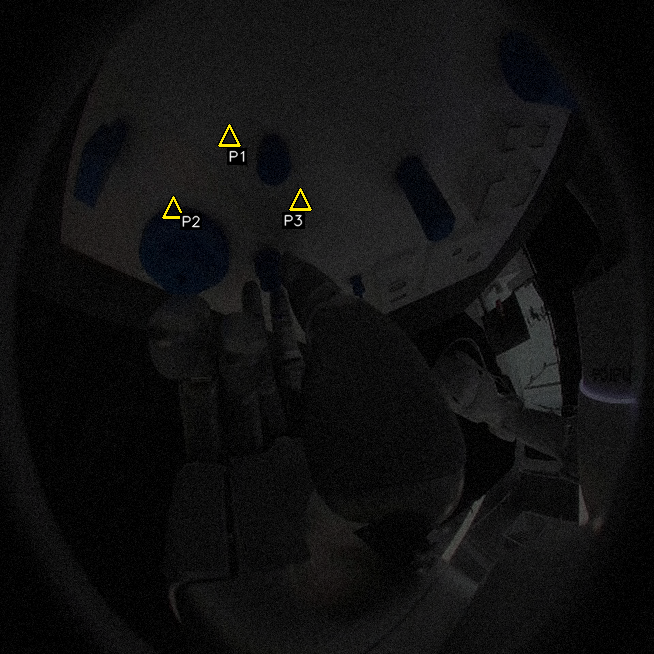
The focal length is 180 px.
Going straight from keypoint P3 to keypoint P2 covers 7.2 cm.
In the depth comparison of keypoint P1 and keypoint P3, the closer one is keypoint P1.
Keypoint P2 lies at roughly 7.5 cm from the camera.
